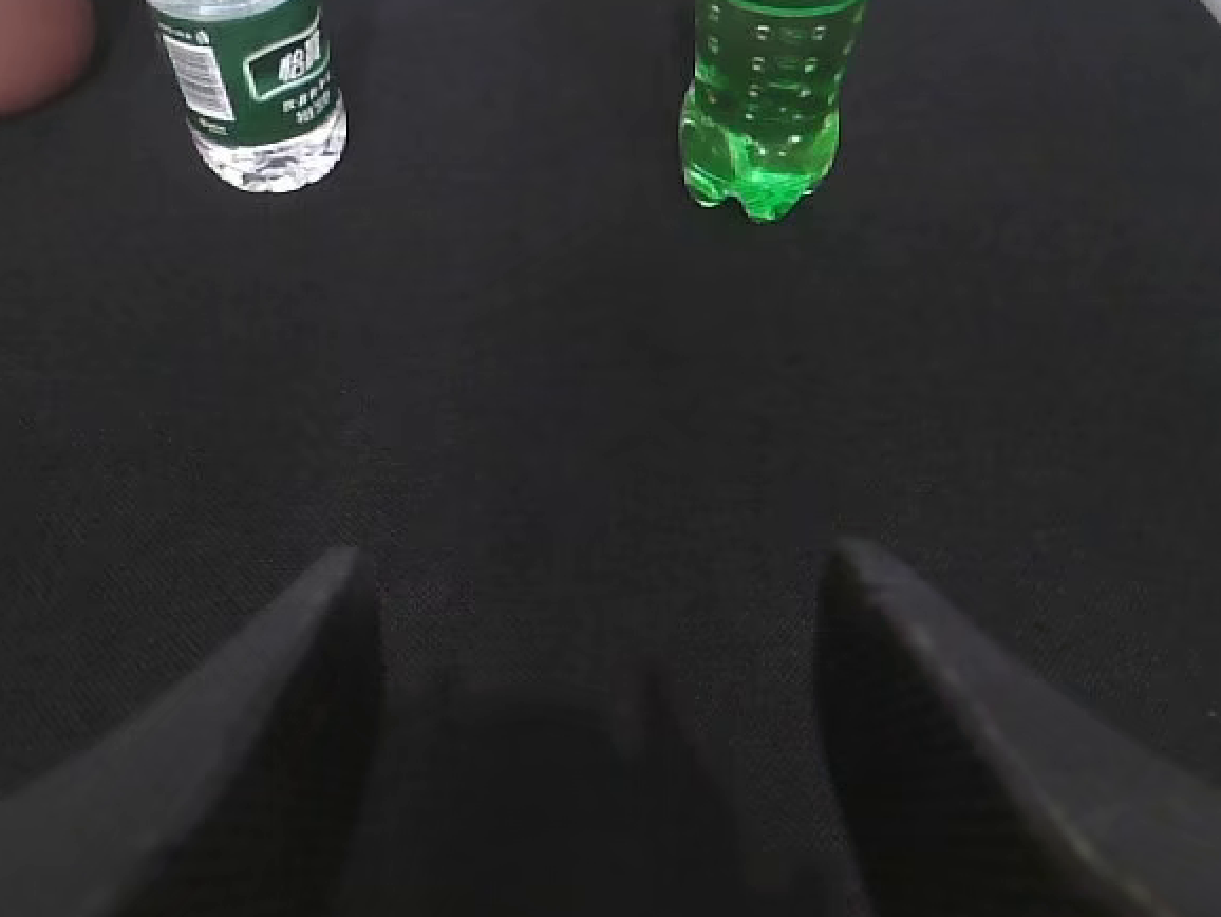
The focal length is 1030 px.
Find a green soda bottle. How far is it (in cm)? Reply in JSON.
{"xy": [772, 66], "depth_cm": 33.1}
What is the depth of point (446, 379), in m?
0.333
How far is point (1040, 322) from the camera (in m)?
0.358
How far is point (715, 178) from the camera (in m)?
0.375
